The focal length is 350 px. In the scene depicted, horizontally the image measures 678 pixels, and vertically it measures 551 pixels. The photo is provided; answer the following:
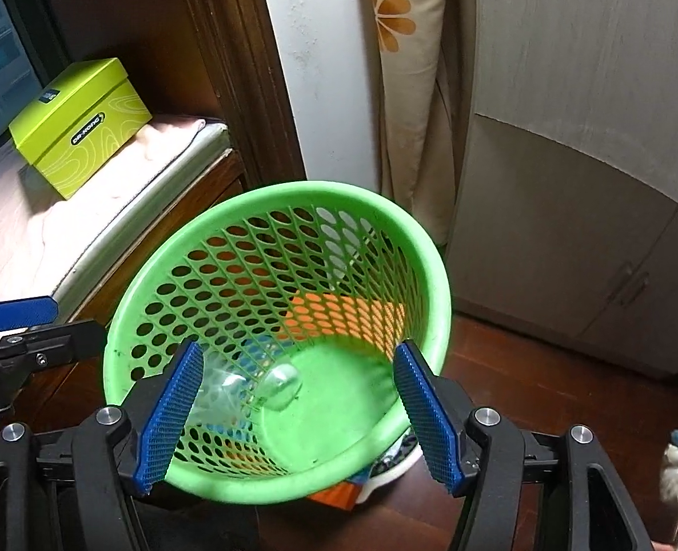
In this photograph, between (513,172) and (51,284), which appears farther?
(513,172)

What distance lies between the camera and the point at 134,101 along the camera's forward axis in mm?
297

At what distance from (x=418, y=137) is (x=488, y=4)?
1.074ft

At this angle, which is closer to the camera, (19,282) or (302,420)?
(19,282)

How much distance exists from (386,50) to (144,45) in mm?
362

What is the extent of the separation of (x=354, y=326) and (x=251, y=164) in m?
0.232

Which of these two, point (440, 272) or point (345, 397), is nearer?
point (440, 272)

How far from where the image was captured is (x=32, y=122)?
0.231 m

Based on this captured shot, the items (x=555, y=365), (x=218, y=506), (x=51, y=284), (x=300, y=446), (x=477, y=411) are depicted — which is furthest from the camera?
(x=555, y=365)

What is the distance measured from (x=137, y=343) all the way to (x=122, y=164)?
18.2 centimetres

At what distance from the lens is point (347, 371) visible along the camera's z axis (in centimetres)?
44.8

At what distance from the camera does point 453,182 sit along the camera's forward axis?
0.798 m

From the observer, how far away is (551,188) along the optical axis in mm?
431

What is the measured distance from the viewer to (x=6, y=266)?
0.238 metres

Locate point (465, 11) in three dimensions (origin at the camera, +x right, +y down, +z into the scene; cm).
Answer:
(23.7, -44.7, 45.6)

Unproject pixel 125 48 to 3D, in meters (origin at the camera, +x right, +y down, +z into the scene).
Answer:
(-0.236, -0.258, 0.284)

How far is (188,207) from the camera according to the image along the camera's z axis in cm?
32.5

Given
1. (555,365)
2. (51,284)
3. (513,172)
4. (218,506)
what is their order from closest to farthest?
1. (51,284)
2. (513,172)
3. (218,506)
4. (555,365)

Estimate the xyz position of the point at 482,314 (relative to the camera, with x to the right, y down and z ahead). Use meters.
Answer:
(0.332, 0.092, 0.766)

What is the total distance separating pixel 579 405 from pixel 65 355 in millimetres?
893

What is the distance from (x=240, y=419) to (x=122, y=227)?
10.28 inches

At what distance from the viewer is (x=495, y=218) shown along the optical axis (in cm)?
53.8

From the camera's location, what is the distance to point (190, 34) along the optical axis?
242mm
